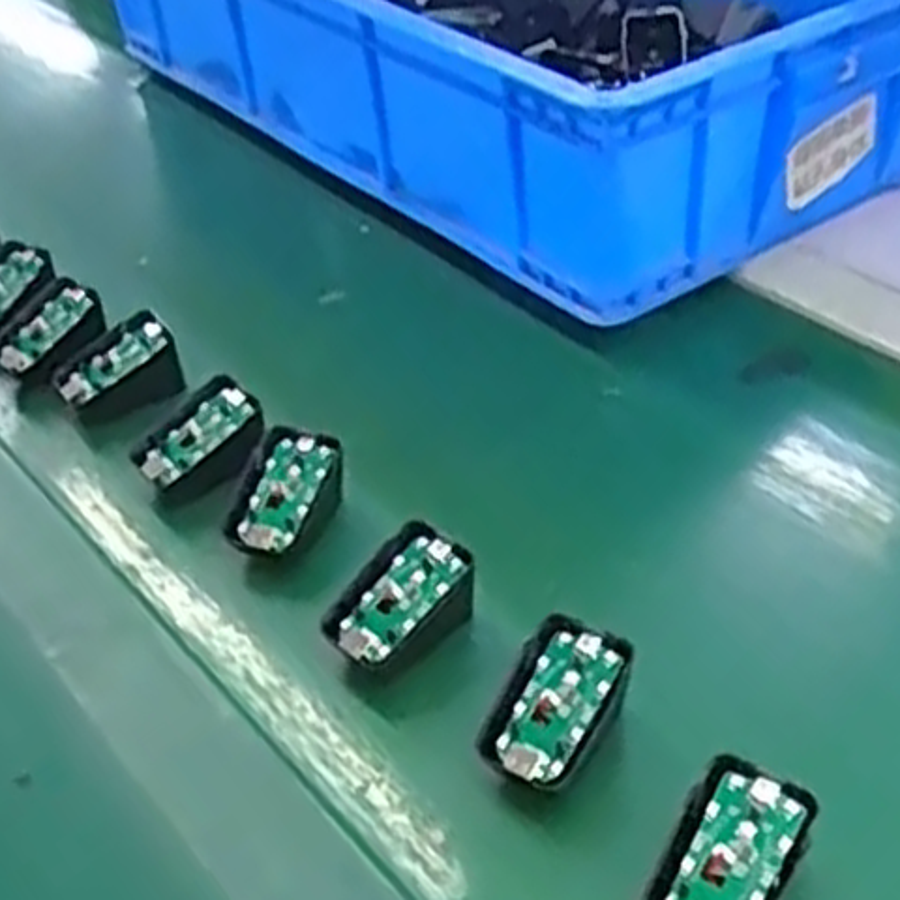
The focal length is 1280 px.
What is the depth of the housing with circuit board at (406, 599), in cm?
57.2
